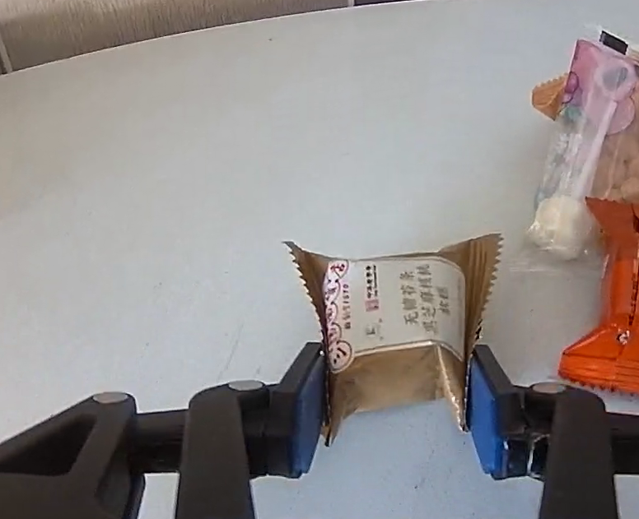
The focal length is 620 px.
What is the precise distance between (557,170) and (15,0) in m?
0.410

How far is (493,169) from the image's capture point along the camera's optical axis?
24.6 centimetres

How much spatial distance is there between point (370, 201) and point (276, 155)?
53 millimetres

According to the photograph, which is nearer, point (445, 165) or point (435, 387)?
point (435, 387)

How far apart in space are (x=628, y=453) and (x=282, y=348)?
12.2 cm

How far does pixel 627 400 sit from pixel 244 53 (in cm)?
27.3

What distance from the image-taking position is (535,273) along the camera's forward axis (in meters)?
0.204

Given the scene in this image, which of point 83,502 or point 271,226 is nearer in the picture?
point 83,502

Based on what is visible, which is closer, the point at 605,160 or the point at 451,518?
the point at 451,518

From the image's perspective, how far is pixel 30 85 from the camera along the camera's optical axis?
1.138 feet

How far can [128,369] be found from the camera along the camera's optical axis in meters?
0.192

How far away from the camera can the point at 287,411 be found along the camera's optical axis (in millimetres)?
110

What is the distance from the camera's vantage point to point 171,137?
284 millimetres

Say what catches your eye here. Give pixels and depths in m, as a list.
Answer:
- table (111, 210): 0.251 m
- brown packet (394, 329): 0.143 m

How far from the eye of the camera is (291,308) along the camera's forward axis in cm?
20.4

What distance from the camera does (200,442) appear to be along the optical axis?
0.285 ft

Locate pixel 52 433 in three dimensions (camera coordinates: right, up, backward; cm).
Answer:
(-4.3, -2.8, -8.9)

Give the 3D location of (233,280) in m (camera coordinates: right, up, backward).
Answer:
(-0.030, -0.007, -0.216)
